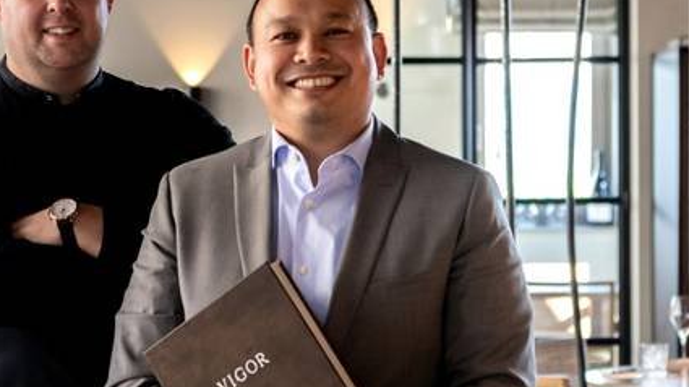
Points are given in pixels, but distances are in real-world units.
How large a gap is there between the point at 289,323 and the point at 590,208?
8.11 meters

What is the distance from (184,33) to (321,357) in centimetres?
790

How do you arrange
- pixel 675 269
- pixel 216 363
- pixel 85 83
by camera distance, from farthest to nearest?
pixel 675 269, pixel 85 83, pixel 216 363

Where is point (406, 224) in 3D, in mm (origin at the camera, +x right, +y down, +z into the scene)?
(79, 40, 2030)

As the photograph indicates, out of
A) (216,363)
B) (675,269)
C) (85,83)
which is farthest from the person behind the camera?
(675,269)

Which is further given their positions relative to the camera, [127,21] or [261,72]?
[127,21]

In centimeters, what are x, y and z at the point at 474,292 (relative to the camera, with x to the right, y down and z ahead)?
(16, 13, 201)

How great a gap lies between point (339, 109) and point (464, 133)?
307 inches

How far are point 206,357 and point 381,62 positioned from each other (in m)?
0.52

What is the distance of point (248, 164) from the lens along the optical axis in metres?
2.11

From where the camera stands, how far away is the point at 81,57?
2.39 metres

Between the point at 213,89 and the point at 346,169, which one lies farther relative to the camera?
the point at 213,89

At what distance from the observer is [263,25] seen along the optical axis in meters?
2.08

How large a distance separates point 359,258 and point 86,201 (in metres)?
0.58

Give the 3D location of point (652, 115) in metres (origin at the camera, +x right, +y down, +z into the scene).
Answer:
(1.85, -0.47, 9.61)

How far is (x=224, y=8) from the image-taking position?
9.66 m

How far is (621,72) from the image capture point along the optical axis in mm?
9775

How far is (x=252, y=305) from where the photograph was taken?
1.88 metres

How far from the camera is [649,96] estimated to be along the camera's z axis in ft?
31.5

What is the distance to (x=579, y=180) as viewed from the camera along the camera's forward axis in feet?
32.0

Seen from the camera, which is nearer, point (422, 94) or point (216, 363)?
point (216, 363)

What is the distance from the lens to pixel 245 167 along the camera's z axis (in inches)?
82.8

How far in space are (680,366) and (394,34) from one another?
16.0 ft
